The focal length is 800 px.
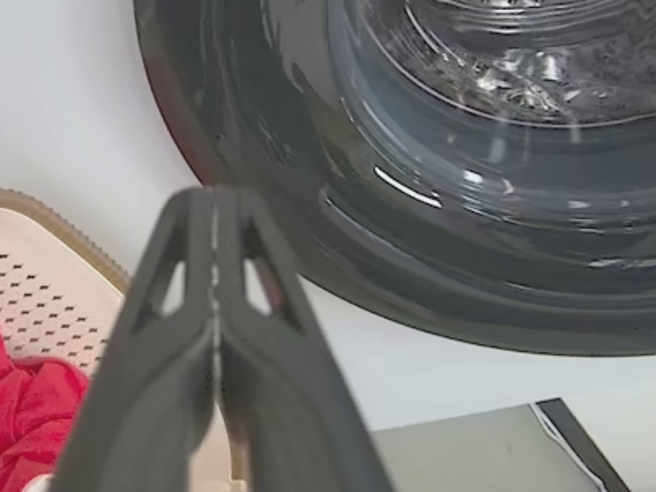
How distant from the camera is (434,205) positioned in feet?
1.83

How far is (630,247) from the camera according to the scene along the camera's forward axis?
56.4 centimetres

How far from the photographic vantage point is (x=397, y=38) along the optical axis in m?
0.49

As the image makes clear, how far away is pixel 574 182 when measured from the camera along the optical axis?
0.57 m

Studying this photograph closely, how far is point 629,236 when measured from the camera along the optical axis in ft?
1.85

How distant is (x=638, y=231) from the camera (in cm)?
56.3

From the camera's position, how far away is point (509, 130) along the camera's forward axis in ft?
1.80

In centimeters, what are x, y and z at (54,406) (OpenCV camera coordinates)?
(-18.1, 10.6, 52.3)

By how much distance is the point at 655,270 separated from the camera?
1.847 ft

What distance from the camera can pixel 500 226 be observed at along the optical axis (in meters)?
0.57
